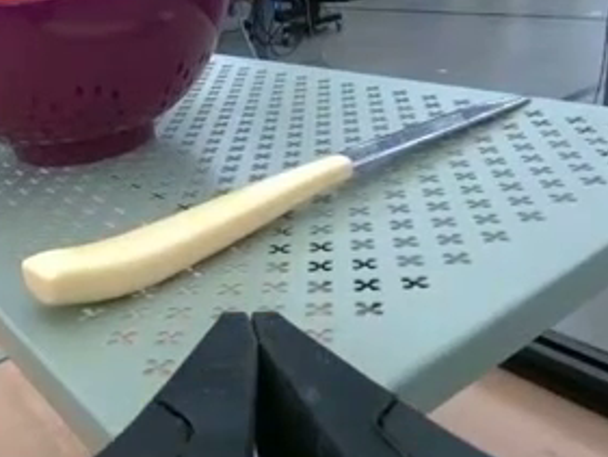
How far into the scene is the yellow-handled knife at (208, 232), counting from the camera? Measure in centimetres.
18.9
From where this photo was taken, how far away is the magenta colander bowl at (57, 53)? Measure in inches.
8.8
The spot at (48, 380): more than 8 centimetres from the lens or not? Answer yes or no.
yes
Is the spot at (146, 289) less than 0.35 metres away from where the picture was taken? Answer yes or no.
yes
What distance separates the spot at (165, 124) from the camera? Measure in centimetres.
31.7
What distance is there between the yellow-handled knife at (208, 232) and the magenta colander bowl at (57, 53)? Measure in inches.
3.5
